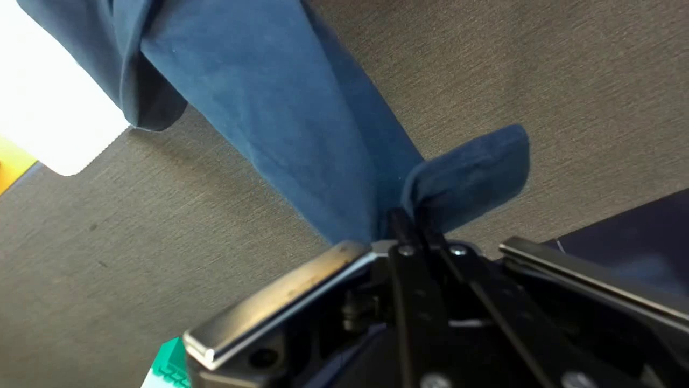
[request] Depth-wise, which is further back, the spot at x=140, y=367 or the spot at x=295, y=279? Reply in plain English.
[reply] The spot at x=140, y=367 lies farther out.
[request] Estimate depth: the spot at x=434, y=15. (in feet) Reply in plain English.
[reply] Estimated at 3.7 ft.
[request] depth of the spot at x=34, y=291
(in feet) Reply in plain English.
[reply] 6.5 ft from the camera.
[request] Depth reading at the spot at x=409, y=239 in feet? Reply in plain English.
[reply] Around 0.5 ft.
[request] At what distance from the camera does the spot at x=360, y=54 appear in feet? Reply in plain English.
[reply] Approximately 4.0 ft.
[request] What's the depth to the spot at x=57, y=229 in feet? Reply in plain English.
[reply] Its depth is about 5.7 ft.
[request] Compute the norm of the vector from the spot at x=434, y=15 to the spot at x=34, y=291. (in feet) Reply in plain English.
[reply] Around 7.4 ft.
